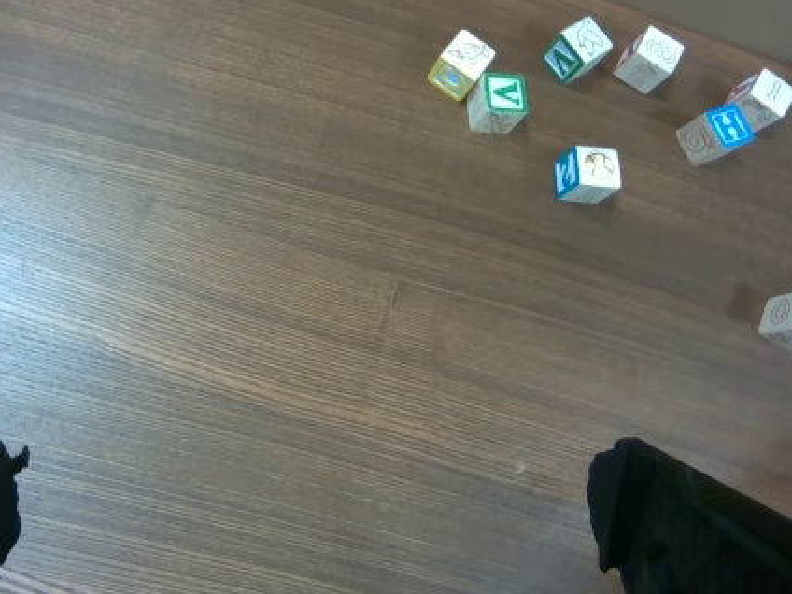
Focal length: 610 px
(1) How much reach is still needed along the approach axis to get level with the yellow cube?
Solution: 0.372 m
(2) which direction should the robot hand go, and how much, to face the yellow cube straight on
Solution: right 0.108 m, then up 0.015 m
